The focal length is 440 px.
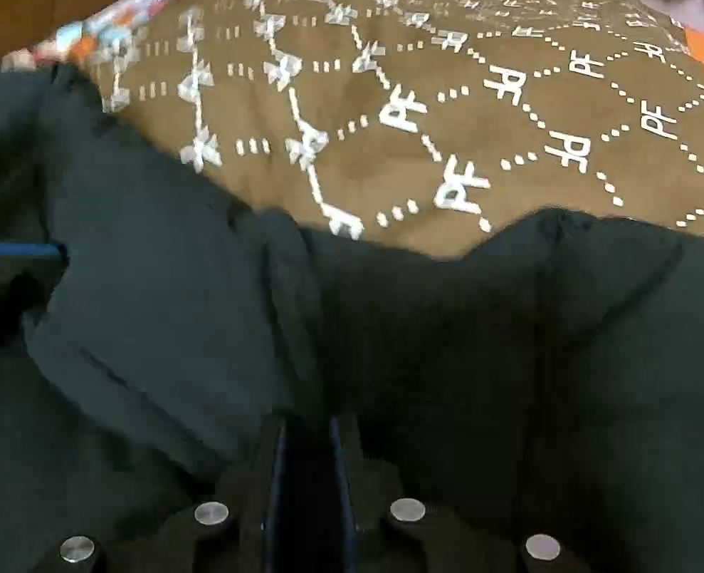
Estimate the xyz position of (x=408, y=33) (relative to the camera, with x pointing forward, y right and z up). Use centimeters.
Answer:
(31.3, 5.0, 20.7)

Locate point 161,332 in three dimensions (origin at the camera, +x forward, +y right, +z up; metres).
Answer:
(0.131, -0.061, -0.014)

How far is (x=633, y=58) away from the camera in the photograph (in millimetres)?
248

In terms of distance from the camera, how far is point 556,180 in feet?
0.682

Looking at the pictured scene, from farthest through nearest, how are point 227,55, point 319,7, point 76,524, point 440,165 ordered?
point 319,7, point 227,55, point 440,165, point 76,524

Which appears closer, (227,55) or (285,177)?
(285,177)

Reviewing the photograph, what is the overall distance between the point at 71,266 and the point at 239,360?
0.077 meters

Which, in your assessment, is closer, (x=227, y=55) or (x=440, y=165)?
(x=440, y=165)

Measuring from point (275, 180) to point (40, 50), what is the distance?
28.66 inches

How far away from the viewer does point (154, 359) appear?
0.415 ft

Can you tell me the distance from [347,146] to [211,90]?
0.359 feet

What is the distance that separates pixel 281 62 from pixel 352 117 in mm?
84

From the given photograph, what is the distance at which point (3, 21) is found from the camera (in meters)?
0.592

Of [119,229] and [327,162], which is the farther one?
[327,162]

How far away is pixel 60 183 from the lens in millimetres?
158

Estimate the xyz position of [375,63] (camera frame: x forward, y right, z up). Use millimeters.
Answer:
(288, 20, 162)

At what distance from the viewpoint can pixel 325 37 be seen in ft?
1.016

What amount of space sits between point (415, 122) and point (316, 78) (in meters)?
0.086

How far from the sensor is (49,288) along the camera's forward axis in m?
0.138

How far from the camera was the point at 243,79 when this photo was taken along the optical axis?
10.98 inches

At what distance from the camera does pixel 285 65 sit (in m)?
0.289

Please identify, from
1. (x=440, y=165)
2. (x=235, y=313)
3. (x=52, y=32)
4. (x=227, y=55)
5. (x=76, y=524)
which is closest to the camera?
(x=76, y=524)

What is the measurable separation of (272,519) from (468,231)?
167 millimetres
